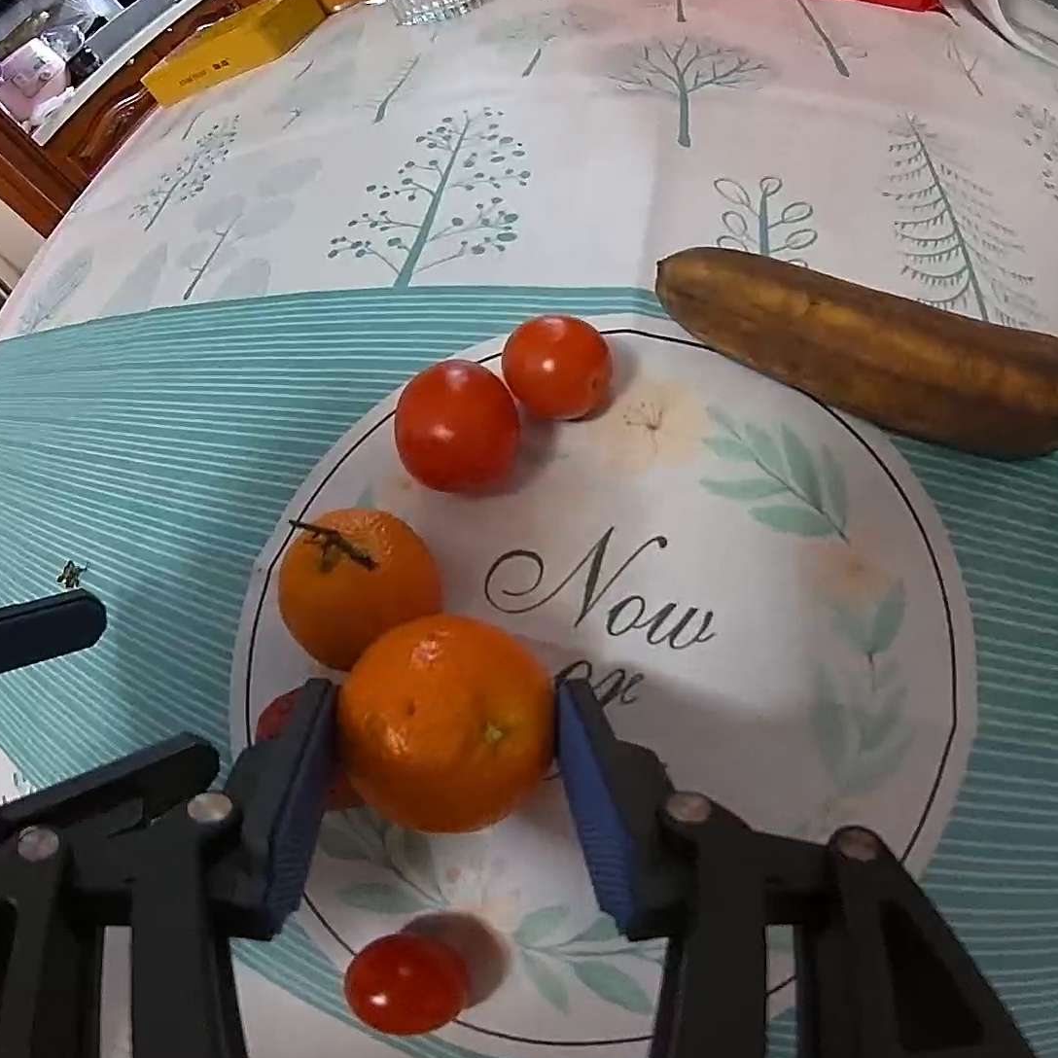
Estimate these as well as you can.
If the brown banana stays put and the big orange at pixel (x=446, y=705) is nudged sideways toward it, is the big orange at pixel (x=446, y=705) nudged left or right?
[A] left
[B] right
B
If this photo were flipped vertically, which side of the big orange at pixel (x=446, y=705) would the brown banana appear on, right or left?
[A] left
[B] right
B
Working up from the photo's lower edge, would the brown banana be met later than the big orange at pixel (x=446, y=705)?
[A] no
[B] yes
B
